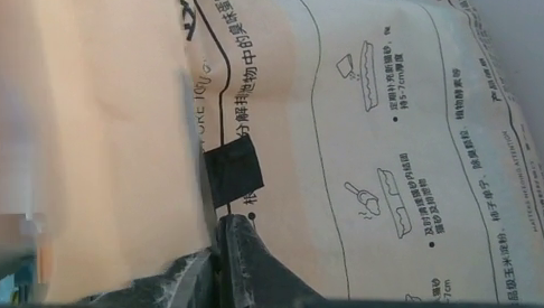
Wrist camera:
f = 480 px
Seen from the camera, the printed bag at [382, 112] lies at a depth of 20 cm.
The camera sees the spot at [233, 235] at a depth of 11 cm.
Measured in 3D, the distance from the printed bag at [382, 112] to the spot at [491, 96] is 5 cm.
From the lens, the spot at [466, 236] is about 19 cm away.
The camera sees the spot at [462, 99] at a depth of 21 cm.
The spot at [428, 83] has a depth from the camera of 21 cm.
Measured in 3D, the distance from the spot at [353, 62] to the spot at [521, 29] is 9 cm.
